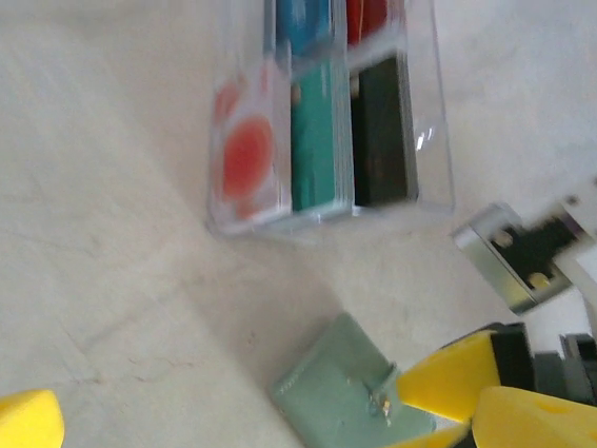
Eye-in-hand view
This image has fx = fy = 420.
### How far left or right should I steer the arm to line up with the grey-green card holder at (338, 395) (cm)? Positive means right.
+4.4

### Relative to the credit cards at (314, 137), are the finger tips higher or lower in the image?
Lower.

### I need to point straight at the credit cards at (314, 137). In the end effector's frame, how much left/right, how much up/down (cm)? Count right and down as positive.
(+2.7, -3.1)

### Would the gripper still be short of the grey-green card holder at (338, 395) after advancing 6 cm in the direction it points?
Yes.

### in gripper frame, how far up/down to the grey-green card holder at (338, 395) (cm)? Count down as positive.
+11.1

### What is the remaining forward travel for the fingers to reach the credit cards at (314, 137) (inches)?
6.4

